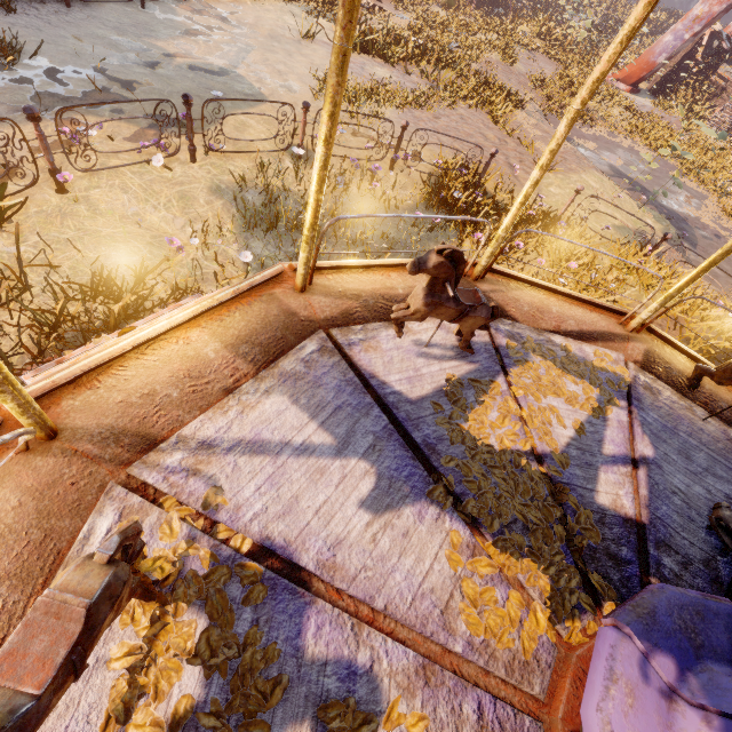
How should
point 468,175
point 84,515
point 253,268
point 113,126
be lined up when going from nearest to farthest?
point 84,515, point 253,268, point 113,126, point 468,175

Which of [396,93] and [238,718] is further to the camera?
[396,93]

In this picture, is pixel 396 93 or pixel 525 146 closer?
pixel 396 93

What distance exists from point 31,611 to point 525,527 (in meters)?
2.56

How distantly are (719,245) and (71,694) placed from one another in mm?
17870

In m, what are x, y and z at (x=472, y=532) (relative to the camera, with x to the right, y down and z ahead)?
(0.70, 1.09, 2.41)

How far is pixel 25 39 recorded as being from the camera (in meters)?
7.10

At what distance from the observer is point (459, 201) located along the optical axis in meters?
7.38

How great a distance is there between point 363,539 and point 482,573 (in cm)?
76

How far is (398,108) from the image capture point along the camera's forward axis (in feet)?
33.3

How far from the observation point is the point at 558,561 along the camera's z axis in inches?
94.5

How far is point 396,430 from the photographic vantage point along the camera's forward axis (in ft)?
8.64

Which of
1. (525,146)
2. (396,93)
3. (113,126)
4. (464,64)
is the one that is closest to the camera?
(113,126)

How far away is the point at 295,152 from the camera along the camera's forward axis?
654cm

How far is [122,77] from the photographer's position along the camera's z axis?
728 cm

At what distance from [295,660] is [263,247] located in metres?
4.90

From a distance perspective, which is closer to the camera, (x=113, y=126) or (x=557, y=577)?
(x=557, y=577)

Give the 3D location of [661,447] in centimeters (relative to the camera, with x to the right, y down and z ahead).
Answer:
(268, 74, 332)

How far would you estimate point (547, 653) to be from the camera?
2.08m

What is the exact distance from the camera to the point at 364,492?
7.70ft

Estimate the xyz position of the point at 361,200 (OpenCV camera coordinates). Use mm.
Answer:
(-71, -2935, 6500)

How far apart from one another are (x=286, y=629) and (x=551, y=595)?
1610 mm

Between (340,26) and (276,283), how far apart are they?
1.74 m
